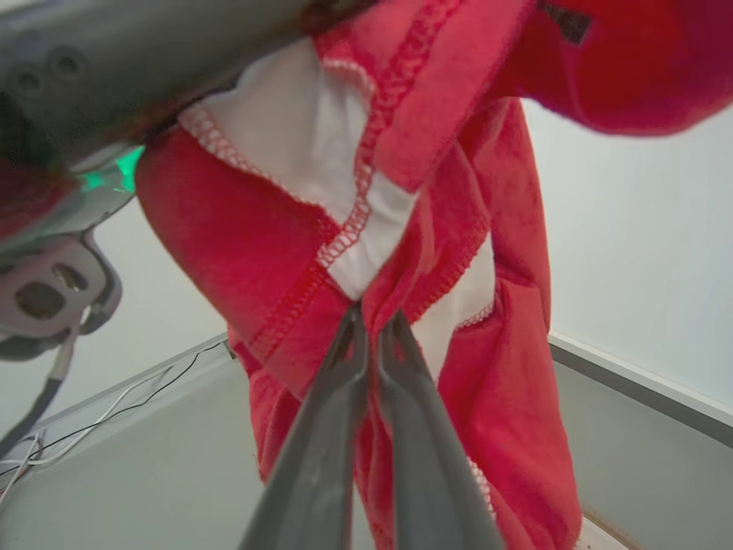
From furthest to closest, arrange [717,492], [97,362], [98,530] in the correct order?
[97,362] > [98,530] > [717,492]

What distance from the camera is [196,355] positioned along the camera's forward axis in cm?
82.7

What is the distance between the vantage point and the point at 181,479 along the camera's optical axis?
601 millimetres

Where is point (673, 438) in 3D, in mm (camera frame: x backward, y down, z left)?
(-545, 269, -508)

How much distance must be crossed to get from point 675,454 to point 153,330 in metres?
0.983

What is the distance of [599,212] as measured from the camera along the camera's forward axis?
55.2 centimetres

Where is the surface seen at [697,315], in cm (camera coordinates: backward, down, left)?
(-48.1, 5.6, -47.2)

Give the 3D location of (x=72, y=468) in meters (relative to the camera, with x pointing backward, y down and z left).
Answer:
(-0.669, 0.362, 0.552)

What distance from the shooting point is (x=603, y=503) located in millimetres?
489

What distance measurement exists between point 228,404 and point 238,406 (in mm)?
30

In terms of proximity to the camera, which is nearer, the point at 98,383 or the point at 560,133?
the point at 560,133

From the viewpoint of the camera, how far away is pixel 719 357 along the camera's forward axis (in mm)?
470

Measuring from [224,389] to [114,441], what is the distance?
0.221m

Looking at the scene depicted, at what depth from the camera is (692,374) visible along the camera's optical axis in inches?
20.04

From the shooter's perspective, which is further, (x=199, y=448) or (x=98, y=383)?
(x=98, y=383)

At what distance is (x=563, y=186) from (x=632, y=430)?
1.421ft

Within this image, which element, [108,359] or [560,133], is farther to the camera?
[108,359]

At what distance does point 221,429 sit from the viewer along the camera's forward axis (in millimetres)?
685

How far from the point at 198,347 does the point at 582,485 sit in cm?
78.4

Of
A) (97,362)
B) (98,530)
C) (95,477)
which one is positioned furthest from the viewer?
(97,362)

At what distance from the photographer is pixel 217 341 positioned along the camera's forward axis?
2.742 feet

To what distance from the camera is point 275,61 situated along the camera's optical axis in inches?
3.33

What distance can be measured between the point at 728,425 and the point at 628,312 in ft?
0.706
